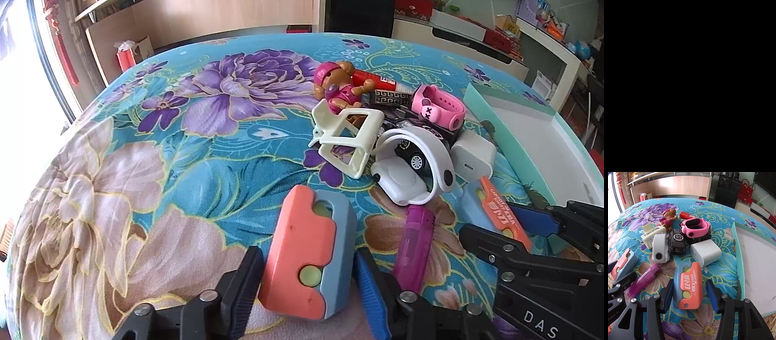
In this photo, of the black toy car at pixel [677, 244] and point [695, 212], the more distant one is point [695, 212].
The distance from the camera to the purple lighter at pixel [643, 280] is 4 in.
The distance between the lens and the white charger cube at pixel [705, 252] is 5 in.
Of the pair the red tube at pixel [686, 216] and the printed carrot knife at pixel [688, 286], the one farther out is the red tube.
